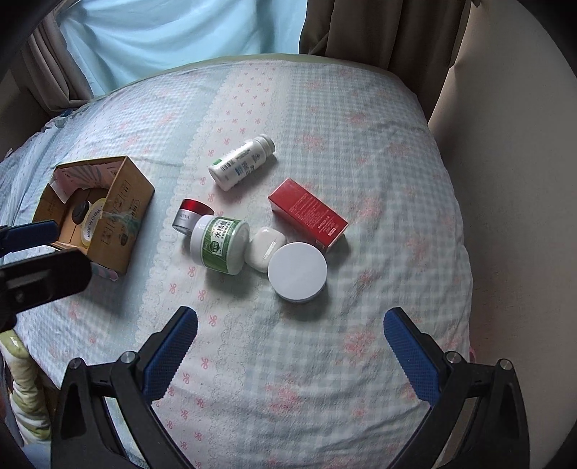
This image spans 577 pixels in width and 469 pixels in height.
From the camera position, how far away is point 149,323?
259 mm

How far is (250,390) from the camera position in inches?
8.88

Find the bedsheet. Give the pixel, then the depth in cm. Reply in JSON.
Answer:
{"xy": [361, 152], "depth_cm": 34.0}

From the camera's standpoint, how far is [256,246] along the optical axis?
0.922 ft

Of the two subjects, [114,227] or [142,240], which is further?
[142,240]

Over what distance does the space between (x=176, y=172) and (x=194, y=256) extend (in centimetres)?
19.8

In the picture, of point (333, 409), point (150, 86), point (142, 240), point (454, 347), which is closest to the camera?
point (333, 409)

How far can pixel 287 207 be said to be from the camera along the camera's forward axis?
0.894 ft

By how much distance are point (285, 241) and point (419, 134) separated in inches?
15.14

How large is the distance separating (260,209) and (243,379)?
233 mm

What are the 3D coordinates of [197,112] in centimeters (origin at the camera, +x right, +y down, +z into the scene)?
(-20.5, -30.0, 39.6)

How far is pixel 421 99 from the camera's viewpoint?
50.4 centimetres

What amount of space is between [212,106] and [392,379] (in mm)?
597

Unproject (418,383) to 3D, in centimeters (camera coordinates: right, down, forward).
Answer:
(5.4, 5.7, 6.7)

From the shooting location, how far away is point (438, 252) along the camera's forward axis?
11.02 inches

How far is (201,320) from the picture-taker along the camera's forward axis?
264mm

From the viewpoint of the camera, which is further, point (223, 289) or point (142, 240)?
point (142, 240)

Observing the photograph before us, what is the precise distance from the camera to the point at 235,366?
0.784ft

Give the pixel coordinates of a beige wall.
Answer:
(512,180)
